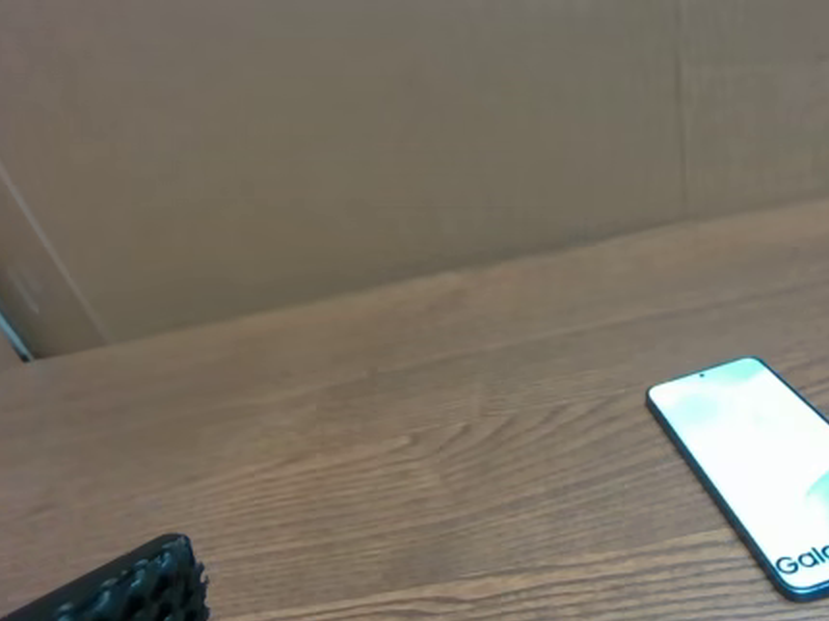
**Question:** Gripper needs to go left or right to reach the phone @ [781, 463]?
**Answer:** Right

**Question:** In the approach direction, what's the distance between the fingertips and the phone @ [781, 463]?
**Answer:** 17.9 cm

